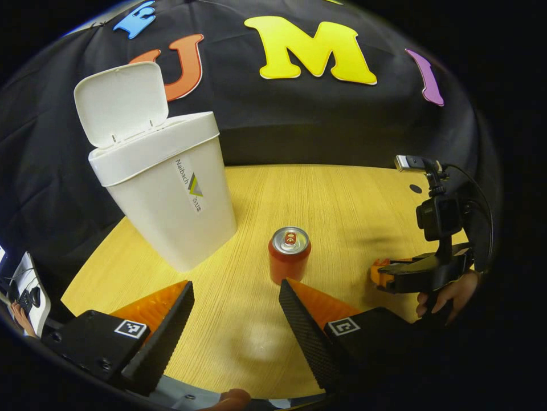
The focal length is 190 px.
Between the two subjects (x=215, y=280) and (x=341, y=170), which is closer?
(x=215, y=280)

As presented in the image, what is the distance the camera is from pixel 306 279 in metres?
0.305

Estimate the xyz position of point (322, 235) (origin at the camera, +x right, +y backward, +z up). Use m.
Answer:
(0.111, -0.389, -0.073)

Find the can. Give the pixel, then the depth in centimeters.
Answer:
(289, 254), 23.7 centimeters

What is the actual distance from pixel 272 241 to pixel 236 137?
0.420 m

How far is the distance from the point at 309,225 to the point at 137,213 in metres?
0.350

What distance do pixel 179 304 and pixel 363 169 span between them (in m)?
0.684

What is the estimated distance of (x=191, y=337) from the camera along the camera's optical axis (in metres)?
0.204

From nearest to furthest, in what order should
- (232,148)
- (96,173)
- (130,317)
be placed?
(130,317)
(96,173)
(232,148)

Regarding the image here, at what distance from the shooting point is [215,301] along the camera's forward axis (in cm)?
26.9

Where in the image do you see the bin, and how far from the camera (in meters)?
(166, 188), 0.215 meters

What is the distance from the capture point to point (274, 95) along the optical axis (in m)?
0.425

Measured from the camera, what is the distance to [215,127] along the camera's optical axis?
0.246 m

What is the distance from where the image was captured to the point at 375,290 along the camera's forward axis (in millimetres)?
265

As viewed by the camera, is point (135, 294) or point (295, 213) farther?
point (295, 213)

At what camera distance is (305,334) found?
82 millimetres

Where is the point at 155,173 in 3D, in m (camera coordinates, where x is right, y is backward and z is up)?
(-0.147, -0.193, 0.049)

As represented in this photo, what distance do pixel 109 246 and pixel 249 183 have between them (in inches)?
19.44
